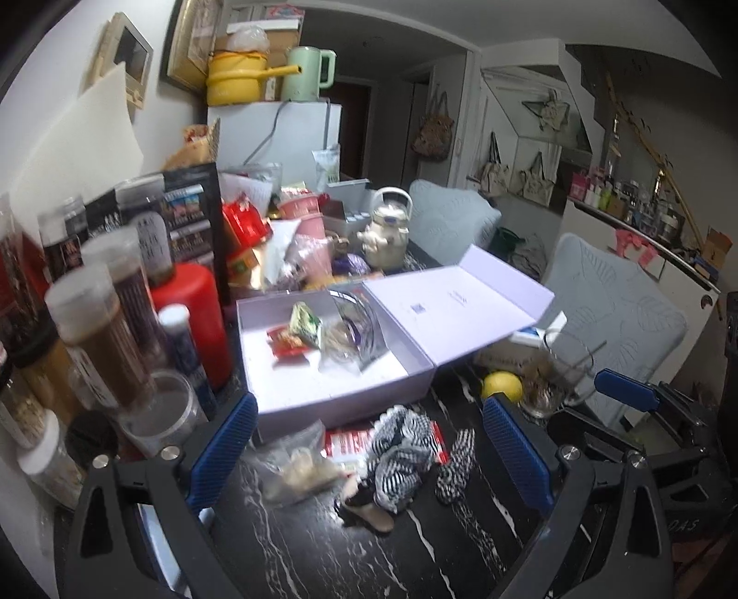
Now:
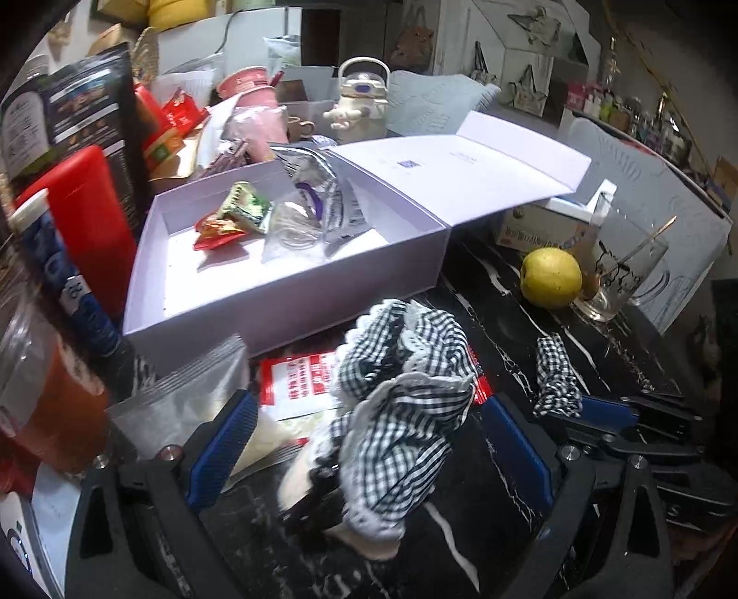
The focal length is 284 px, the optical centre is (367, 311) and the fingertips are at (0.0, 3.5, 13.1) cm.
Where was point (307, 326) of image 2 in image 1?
[350, 416]
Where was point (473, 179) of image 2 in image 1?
[462, 318]
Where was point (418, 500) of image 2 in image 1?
[404, 498]
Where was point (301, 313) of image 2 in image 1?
[349, 410]
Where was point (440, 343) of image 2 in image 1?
[419, 433]
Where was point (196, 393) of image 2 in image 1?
[298, 447]
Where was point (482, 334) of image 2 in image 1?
[450, 426]
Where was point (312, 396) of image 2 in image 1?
[354, 453]
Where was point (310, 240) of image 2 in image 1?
[350, 358]
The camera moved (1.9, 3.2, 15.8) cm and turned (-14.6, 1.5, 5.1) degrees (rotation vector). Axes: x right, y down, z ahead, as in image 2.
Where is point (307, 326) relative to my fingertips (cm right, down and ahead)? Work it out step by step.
Same point in image 1: (350, 416)
Lens distortion: small
With the camera's turn undone = (350, 416) rotated by (14.6, -1.5, -5.1) degrees = (349, 341)
Parallax in x = 349 - 307 = 42 px
Pixels from centre = 349 - 367 = -18 px
Depth = (focal length × move right - pixels from centre × move ahead) / parallax = (284 × 1.9 - (-18) × 15.8) / 42 = (539.6 - (-284.4)) / 42 = 824 / 42 = 19.6 cm
Right of the camera = (x - centre x) × depth / focal length = (307 - 367) × 19.6 / 284 = -4.1 cm
Down from the camera = (y - centre y) × depth / focal length = (326 - 311) × 19.6 / 284 = 1.0 cm
From the fingertips = (right, down, depth) - fingertips = (-4.1, 1.0, 19.6) - (0.0, 3.5, 13.1) = (-4.1, -2.5, 6.5) cm
Between the fingers? no
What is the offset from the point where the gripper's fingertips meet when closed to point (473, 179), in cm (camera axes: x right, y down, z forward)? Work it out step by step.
Same point in image 1: (462, 318)
Lens distortion: too large to triangulate
Estimated depth ≈ 24.4 cm
Right of the camera ≈ 10.5 cm
Down from the camera ≈ -13.0 cm
From the fingertips = (right, down, depth) - fingertips = (10.5, -13.0, 24.4) - (0.0, 3.5, 13.1) = (10.5, -16.5, 11.3) cm
Between the fingers? no
